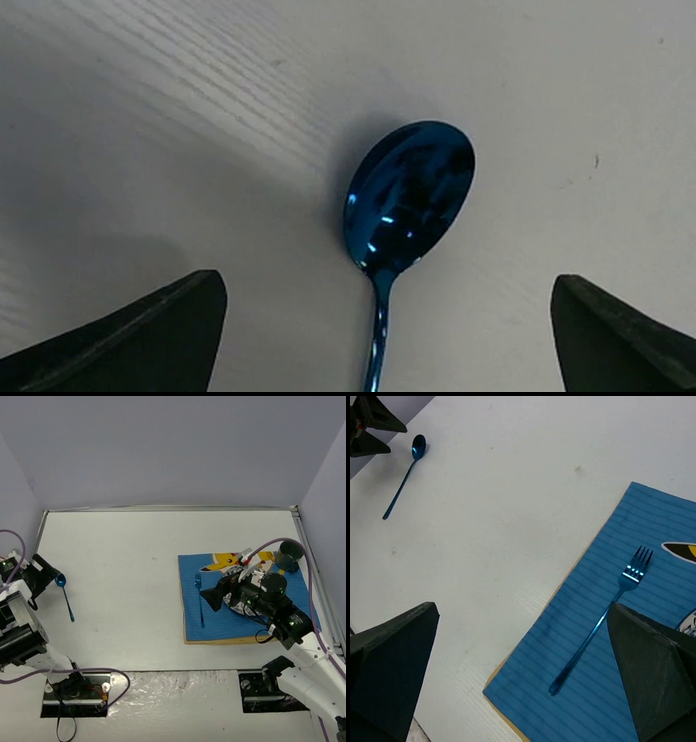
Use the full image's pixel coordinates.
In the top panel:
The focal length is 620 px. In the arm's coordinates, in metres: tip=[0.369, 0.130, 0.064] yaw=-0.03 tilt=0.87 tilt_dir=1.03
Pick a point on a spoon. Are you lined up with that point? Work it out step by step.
Spoon: at (403, 194)
Spot straight below the gripper: (323, 253)
Error right in the picture ~ 0.014 m
Error up in the picture ~ 0.019 m
Picture right, in the arm's axes = (cos(yaw), sin(yaw)) = (cos(-0.03), sin(-0.03)) = (1.000, -0.030)
Picture up, in the arm's axes = (-sin(yaw), cos(yaw)) = (0.030, 1.000)
Move = error right * picture right + error up * picture up = 0.014 * (1.000, -0.030) + 0.019 * (0.030, 1.000) = (0.015, 0.019) m
Goal = tip + move = (0.369, 0.130) + (0.015, 0.019) = (0.384, 0.149) m
Distance to move = sqrt(0.015**2 + 0.019**2) = 0.024 m
Lined up (within 0.02 m)? 0.024 >= 0.02, so no
